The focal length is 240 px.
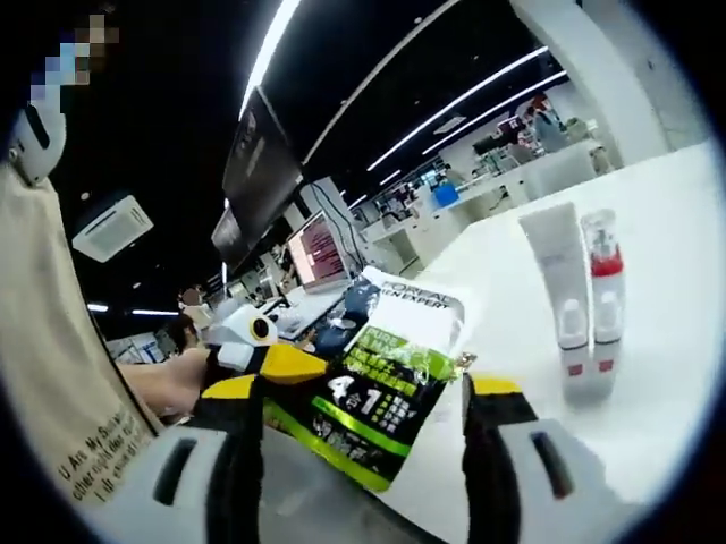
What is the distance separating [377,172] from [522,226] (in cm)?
578.8

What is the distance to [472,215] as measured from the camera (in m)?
2.902

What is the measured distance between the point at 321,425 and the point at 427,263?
326.4 cm

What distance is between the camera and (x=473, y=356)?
32.6 cm

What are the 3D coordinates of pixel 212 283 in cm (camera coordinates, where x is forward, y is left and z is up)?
(435.3, 312.6, -25.6)

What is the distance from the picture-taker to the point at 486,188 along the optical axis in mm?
2364

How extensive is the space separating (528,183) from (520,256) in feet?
2.592

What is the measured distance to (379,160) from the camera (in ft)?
16.580

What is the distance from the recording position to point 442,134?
4.620m

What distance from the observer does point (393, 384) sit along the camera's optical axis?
13.1 centimetres

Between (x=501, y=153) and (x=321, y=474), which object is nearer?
(x=321, y=474)

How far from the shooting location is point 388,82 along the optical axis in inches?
103.26

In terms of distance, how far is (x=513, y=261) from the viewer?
523mm

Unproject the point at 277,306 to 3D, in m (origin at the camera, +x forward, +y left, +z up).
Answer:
(1.490, 0.546, -0.228)

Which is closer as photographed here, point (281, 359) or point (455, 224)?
point (281, 359)

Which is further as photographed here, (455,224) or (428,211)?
(428,211)

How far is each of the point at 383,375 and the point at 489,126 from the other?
18.283 feet
